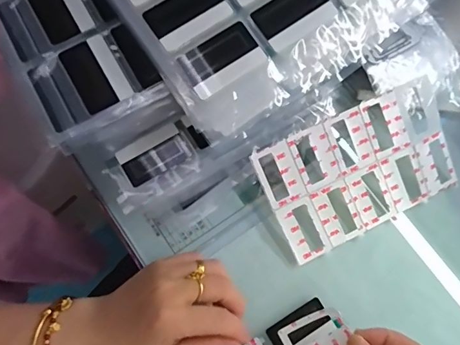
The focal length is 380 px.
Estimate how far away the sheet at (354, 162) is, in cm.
34.2
